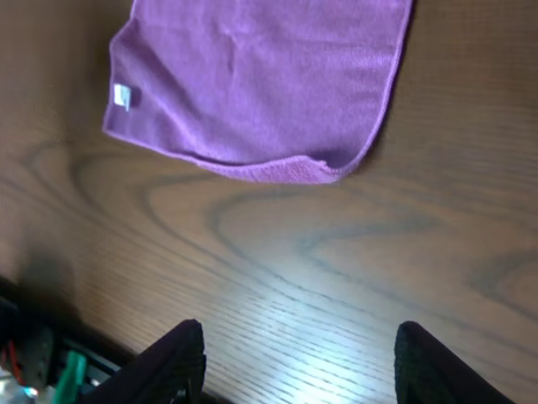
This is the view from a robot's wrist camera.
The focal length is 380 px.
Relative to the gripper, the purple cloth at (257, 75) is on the left.
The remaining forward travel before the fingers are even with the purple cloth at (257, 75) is 29.5 centimeters.
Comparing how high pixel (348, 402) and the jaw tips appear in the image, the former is lower.
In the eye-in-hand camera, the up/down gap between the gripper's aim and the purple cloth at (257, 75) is 3.8 centimeters up.
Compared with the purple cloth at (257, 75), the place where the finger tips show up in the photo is lower.
